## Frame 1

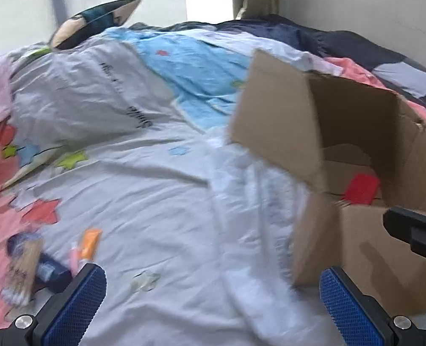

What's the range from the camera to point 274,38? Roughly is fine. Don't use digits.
seven hundred eighty-eight millimetres
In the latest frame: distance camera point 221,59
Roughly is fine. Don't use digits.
six hundred seventy-five millimetres
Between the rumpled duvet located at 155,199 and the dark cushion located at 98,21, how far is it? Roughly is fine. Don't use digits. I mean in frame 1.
seven hundred thirty-nine millimetres
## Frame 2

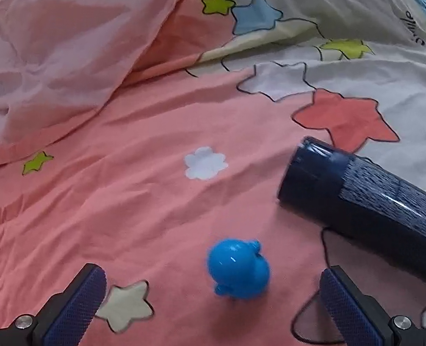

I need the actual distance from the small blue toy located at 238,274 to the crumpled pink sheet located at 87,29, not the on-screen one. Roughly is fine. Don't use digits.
two hundred fifty-one millimetres
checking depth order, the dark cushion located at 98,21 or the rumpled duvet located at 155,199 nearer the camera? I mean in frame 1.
the rumpled duvet
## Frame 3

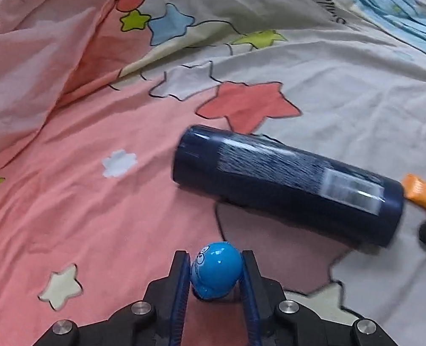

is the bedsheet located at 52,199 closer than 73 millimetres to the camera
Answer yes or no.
no
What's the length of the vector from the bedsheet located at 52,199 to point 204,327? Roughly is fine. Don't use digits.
one hundred forty-two millimetres
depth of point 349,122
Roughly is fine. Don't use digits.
one hundred eighty-eight millimetres
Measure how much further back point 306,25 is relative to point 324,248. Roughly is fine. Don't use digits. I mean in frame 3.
one hundred eighty-five millimetres
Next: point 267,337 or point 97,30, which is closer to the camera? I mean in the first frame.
point 267,337
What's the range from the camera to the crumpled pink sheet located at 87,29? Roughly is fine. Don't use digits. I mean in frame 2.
two hundred seven millimetres
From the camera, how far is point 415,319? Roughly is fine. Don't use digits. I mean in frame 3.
ninety millimetres
